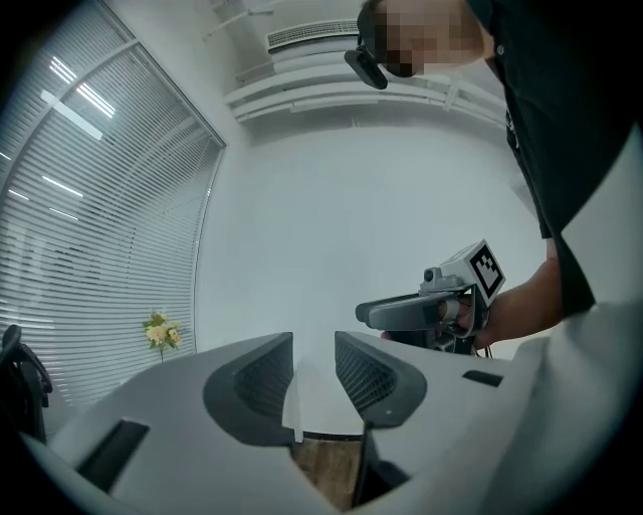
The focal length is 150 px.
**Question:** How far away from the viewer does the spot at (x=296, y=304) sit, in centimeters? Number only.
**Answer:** 96.4

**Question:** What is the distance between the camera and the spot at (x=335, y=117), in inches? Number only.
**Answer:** 50.4

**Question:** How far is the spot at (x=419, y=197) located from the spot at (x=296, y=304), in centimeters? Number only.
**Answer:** 118.8

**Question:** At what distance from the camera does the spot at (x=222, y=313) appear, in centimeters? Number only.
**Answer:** 100.9

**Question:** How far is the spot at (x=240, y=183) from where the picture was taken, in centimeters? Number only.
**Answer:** 125.5

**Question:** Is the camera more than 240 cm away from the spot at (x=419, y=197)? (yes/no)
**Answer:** No

